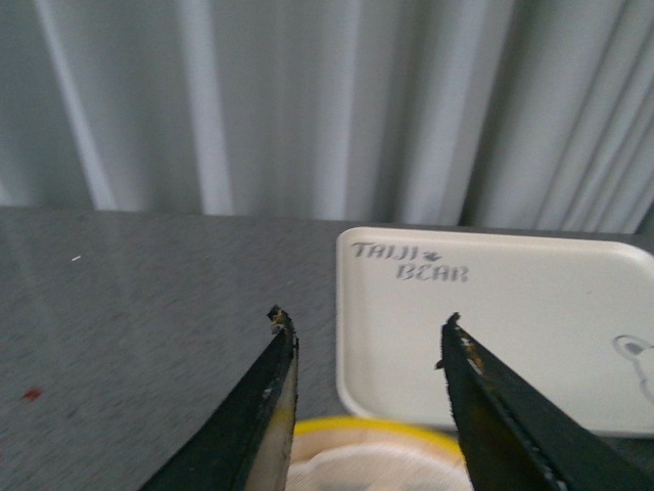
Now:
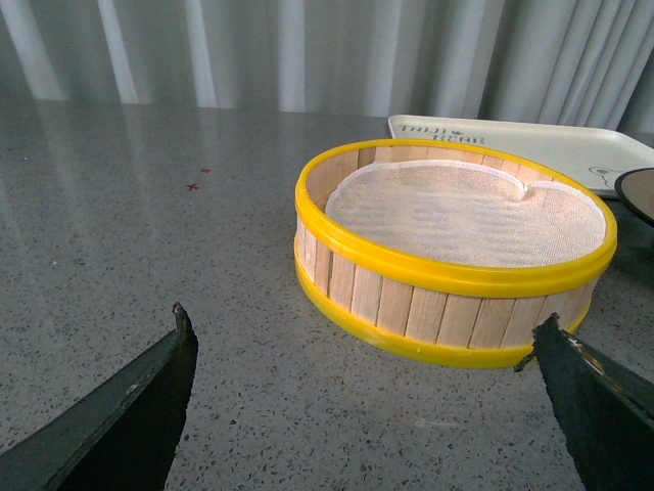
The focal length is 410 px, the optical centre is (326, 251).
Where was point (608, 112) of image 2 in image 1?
[626, 214]
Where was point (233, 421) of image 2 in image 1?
out of view
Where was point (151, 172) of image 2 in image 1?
out of view
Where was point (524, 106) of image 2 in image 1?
[520, 207]
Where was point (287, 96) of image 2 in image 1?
[211, 191]
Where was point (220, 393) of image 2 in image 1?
out of view
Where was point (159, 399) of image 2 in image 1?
on the gripper
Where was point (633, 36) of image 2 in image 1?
out of view
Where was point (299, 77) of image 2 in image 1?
[223, 171]
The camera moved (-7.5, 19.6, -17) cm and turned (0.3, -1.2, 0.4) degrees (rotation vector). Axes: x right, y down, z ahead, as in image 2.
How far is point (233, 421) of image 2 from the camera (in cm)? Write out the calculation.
Match in image 1: out of view, so can't triangulate
Estimated depth: about 19.7 cm
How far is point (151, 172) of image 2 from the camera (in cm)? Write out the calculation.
Match in image 1: out of view, so can't triangulate
Estimated depth: about 46.1 cm
